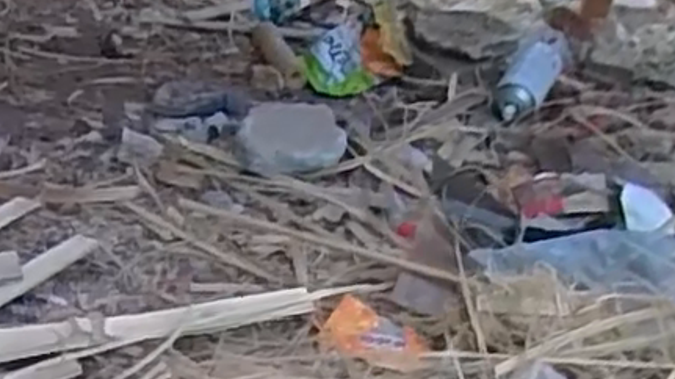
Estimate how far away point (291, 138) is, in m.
1.127
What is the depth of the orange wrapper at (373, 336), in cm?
81.0
